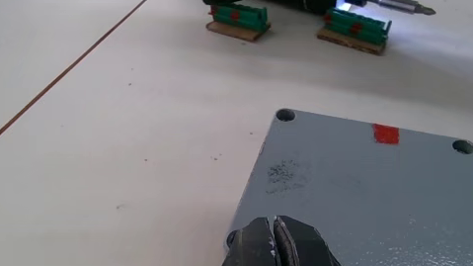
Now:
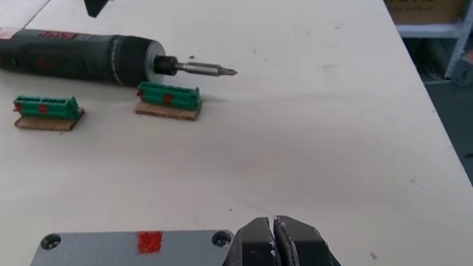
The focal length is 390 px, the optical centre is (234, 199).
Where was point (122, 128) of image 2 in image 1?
[305, 49]
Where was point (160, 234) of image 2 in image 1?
[396, 130]
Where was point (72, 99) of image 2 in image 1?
[263, 10]
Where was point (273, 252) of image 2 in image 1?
on the gripper
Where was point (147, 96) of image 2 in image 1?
[333, 22]
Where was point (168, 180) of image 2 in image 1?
[352, 104]
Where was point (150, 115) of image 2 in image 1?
[332, 42]
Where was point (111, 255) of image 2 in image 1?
[348, 138]
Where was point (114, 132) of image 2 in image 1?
[296, 51]
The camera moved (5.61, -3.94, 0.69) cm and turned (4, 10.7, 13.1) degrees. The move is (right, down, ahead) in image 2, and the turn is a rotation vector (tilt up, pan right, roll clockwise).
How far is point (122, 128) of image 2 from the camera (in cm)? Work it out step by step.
Match in image 1: (305, 49)
Lens distortion: small
With the camera's turn undone = (305, 49) rotated by (-4, -10.7, -13.1) degrees = (200, 77)
Parallax in x = 200 - 122 = 78 px
Pixels from centre = 200 - 234 = -34 px
Depth = (focal length * move right - pixels from centre * move ahead) / parallax = (390 * 5.61 - (-34) * 0.69) / 78 = (2187.9 - (-23.46)) / 78 = 2211.36 / 78 = 28.4 cm
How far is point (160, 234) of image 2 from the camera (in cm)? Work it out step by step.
Match in image 1: (396, 130)
Lens distortion: small
With the camera's turn undone = (396, 130) rotated by (-4, -10.7, -13.1) degrees = (300, 136)
Parallax in x = 300 - 160 = 140 px
Pixels from centre = 300 - 234 = 66 px
Depth = (focal length * move right - pixels from centre * move ahead) / parallax = (390 * 5.61 - 66 * 0.69) / 140 = (2187.9 - 45.54) / 140 = 2142.36 / 140 = 15.3 cm
